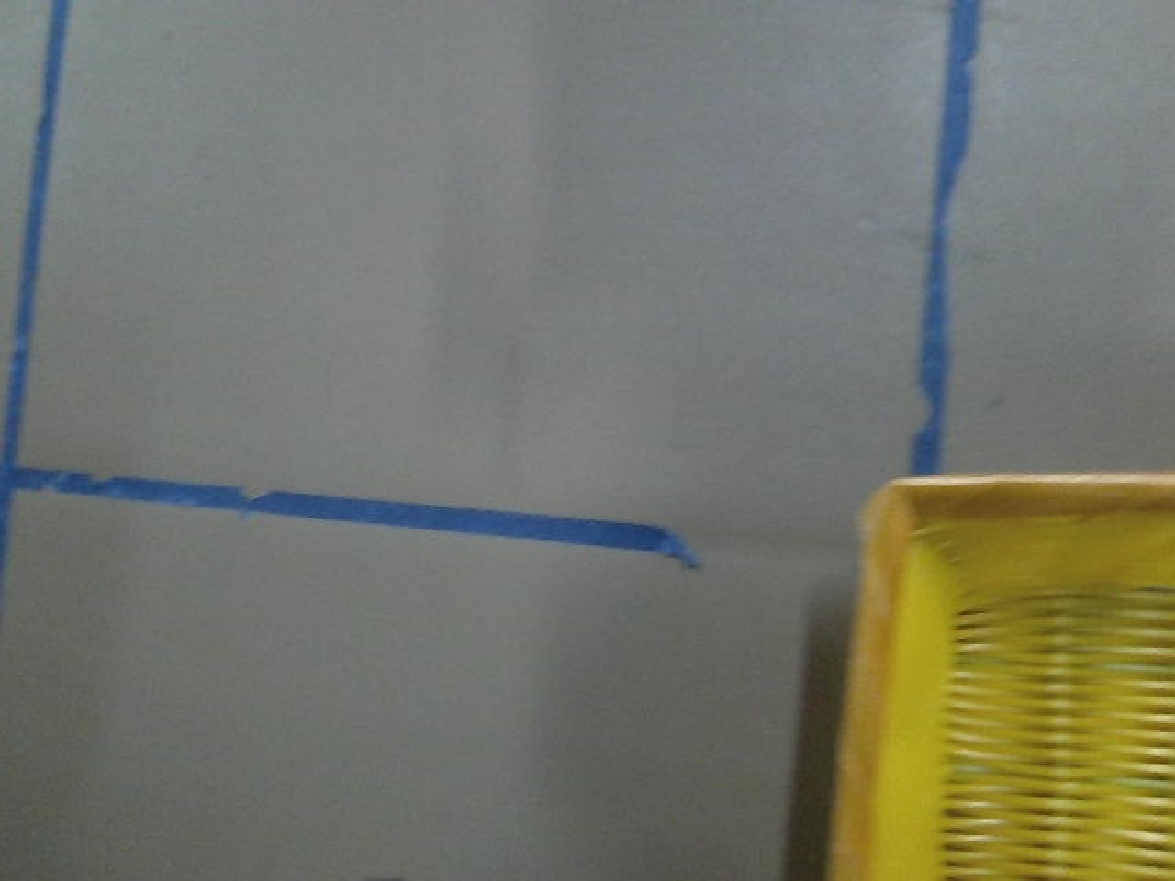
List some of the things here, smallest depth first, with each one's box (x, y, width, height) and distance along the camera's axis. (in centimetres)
- yellow plastic basket: [830, 475, 345, 406]; 27.9 cm
- blue tape strip: [911, 0, 71, 475]; 30.5 cm
- blue tape strip: [13, 468, 686, 99]; 33.7 cm

